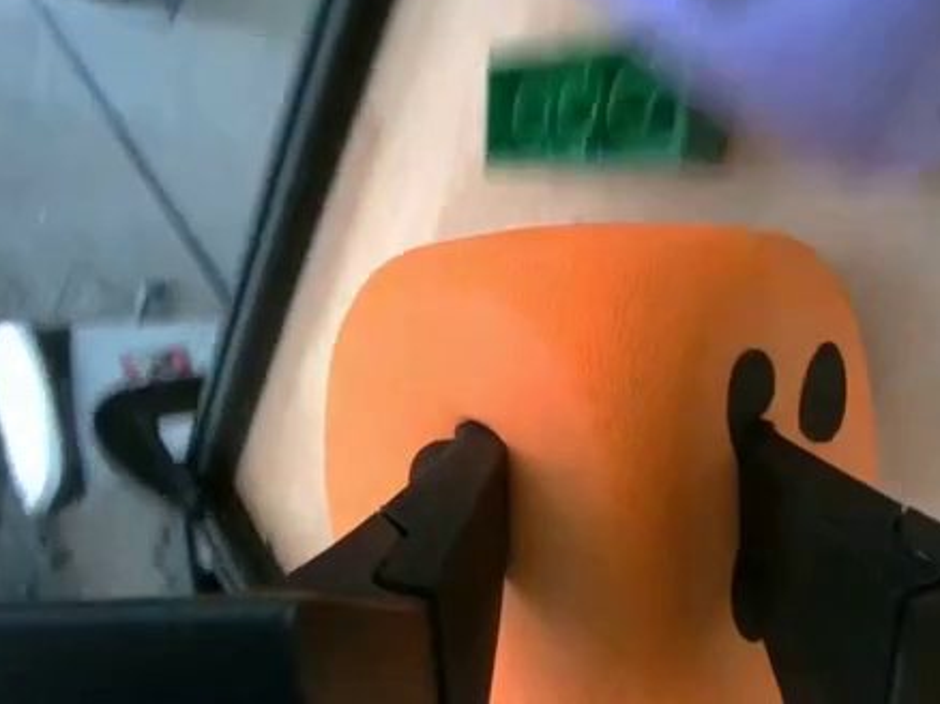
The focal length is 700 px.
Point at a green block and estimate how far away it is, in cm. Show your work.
Pixel: (552, 95)
Edge pixels: (606, 163), (608, 49)
Span in the image = sqrt((608 - 606)**2 + (163 - 49)**2) = 114 px
Real span ~ 3.1 cm
Distance = focal length * real span / span in the image = 700 * 3.1 / 114 = 19.0 cm
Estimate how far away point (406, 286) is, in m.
0.12
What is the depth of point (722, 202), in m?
0.18
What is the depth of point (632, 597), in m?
0.09
